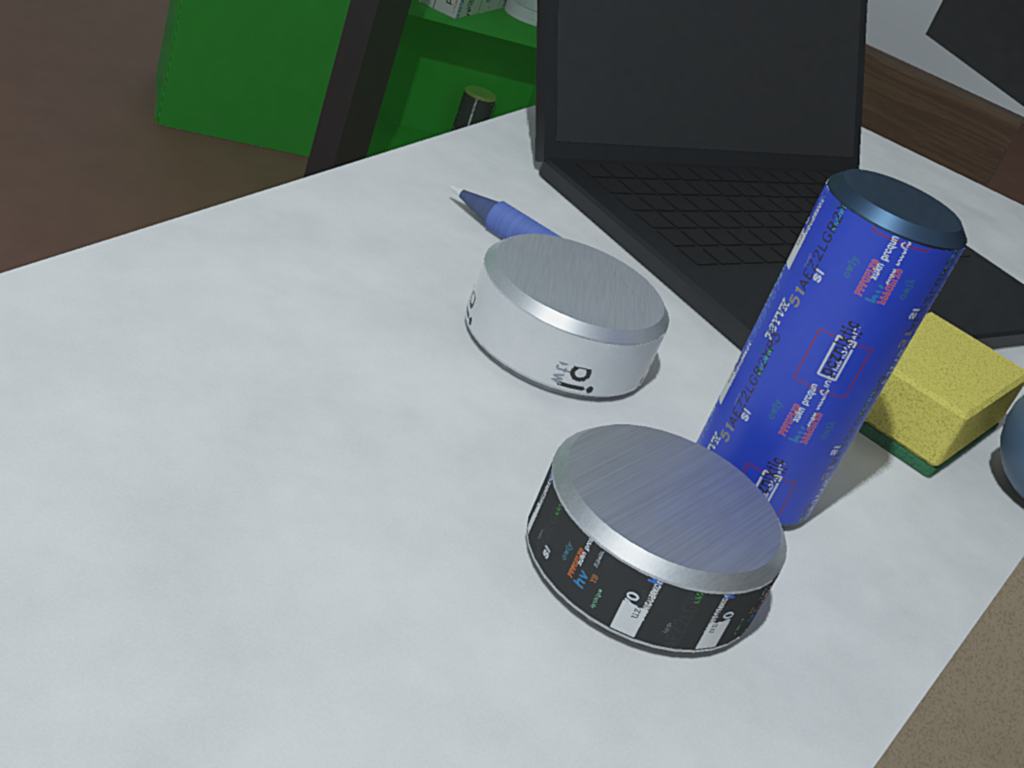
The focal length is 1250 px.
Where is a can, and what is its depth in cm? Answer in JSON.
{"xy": [832, 334], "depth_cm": 44.1}
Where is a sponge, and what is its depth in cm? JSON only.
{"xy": [941, 397], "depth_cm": 55.5}
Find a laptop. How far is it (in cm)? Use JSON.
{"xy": [720, 144], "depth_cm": 80.4}
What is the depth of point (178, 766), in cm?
30.9
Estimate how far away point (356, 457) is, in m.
0.438
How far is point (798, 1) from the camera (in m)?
0.836
